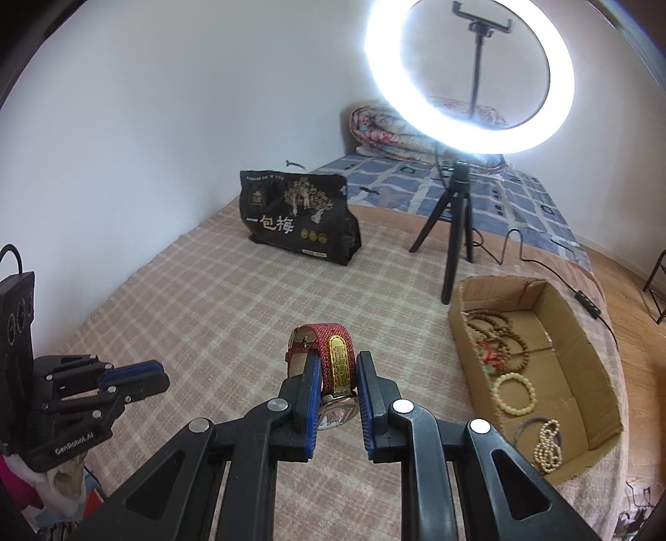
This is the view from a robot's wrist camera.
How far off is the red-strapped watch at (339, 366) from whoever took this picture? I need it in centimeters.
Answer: 11.5
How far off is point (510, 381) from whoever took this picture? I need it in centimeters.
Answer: 24.0
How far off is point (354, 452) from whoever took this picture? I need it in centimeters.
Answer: 21.2
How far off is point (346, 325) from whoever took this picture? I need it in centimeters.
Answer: 33.3
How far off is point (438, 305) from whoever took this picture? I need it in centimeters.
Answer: 35.3
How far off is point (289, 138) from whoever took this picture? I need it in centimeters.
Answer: 78.9
